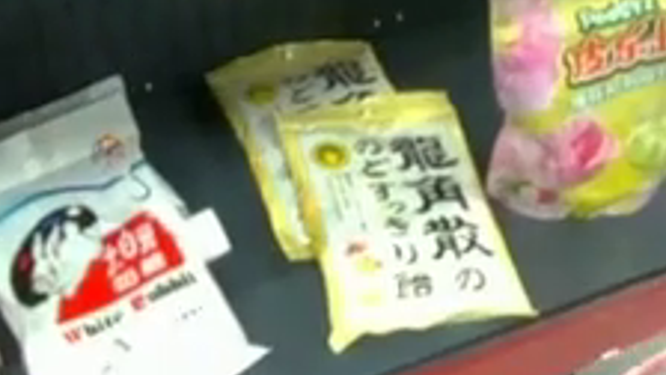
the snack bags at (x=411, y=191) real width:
12.0 cm
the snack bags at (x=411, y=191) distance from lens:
65.1 cm
